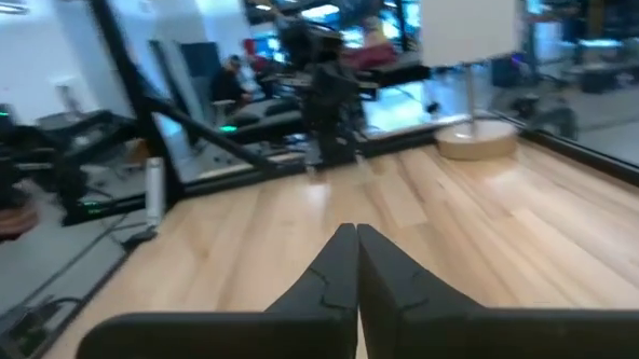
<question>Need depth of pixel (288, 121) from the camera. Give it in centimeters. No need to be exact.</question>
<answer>about 104 cm</answer>
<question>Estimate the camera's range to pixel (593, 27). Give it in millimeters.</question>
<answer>about 3520 mm</answer>
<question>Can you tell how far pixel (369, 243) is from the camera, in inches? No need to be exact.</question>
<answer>about 4 in</answer>
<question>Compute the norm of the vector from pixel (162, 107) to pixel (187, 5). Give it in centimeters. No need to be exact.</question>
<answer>about 437 cm</answer>
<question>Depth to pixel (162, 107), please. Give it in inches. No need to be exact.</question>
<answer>about 28 in</answer>
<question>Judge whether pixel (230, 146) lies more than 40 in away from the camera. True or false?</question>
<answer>false</answer>
